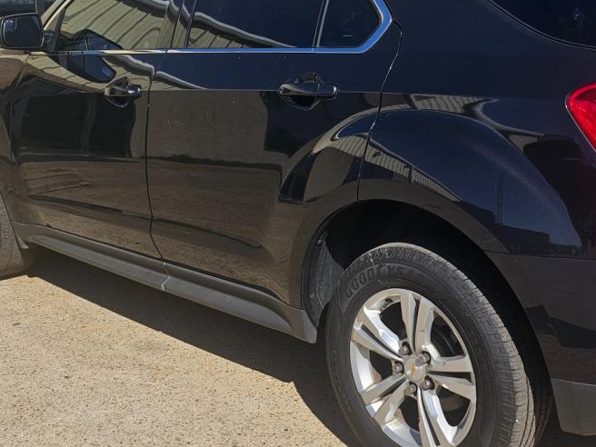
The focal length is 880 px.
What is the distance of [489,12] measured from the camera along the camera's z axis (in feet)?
8.07

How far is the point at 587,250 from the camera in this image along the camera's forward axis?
2166mm

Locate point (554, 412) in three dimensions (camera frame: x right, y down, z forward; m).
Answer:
(0.91, 0.67, 3.05)

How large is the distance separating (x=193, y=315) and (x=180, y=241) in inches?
39.6

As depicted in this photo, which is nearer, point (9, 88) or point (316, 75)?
point (316, 75)

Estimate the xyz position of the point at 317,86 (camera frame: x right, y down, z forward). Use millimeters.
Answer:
(65, -438, 2817)

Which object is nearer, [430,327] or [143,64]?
[430,327]

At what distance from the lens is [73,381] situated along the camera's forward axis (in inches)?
147

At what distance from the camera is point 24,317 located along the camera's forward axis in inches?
179

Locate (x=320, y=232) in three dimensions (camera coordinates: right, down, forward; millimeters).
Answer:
(76, 27, 2908)

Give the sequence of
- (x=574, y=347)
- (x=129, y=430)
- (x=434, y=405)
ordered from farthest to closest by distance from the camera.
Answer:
(x=129, y=430) → (x=434, y=405) → (x=574, y=347)

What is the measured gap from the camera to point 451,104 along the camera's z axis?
96.4 inches

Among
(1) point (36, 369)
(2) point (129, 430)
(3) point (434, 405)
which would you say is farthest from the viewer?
(1) point (36, 369)

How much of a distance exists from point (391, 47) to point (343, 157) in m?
0.37

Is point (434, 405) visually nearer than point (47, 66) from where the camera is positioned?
Yes

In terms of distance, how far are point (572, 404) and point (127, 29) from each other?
2.43 meters

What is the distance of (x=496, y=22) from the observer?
95.5 inches

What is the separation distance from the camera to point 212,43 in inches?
131

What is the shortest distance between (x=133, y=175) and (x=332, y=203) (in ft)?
3.90

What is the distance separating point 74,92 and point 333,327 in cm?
175

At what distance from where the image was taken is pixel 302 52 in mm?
2937

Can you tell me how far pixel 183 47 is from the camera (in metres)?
3.44

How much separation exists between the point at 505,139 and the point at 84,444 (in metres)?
1.85
